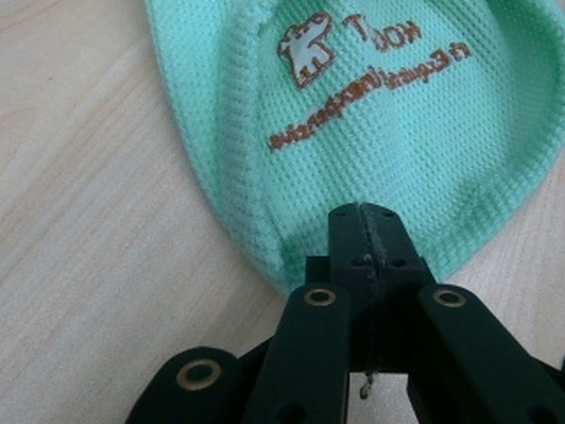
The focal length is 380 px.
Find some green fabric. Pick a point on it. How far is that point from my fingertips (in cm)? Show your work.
Where the fingertips would meet: pixel (359, 237), depth ≈ 11.4 cm
Green fabric: pixel (431, 142), depth ≈ 11.8 cm
Ahead = object depth - fingertip depth = 11.8 - 11.4 = 0.4 cm
Right of the fingertips ≈ 2.3 cm
Down from the fingertips ≈ -2.9 cm
Straight-line distance = √(ahead² + right² + down²) = √(0.4² + 2.3² + (-2.9)²) = 3.7 cm
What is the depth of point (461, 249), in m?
0.099
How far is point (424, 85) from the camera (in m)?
0.127
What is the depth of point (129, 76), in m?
0.121
